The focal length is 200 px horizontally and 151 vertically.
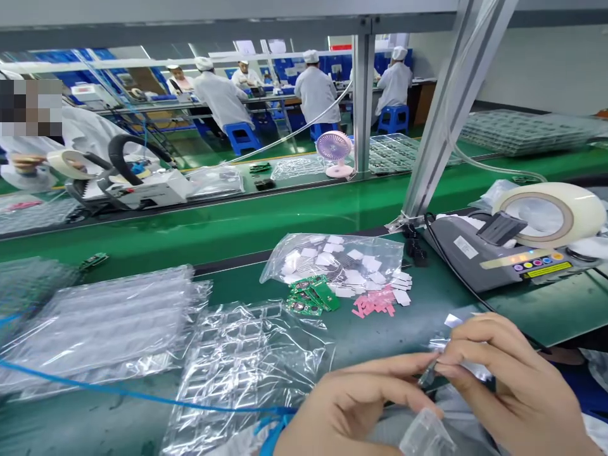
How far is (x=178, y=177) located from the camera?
2.672ft

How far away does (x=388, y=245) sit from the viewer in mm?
439

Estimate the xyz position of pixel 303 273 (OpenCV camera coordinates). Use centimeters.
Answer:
(0.2, 12.9, 43.4)

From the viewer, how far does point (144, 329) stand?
1.267ft

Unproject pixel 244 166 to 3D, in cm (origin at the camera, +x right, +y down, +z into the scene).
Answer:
(-25.3, -36.0, 96.5)

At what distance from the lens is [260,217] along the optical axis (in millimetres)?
878

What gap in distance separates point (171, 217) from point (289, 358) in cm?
80.5

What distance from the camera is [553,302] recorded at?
285 millimetres

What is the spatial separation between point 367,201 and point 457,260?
1.783 feet

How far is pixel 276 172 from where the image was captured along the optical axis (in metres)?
0.888

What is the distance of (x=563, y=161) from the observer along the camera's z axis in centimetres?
73.3

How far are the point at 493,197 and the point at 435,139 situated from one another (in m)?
0.195

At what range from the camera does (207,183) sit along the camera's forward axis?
900 mm

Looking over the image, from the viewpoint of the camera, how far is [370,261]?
0.426m

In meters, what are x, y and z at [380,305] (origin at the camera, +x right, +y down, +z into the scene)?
(0.142, 0.191, 0.349)

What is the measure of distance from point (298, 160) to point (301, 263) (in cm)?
74.1

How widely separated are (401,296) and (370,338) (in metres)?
0.108
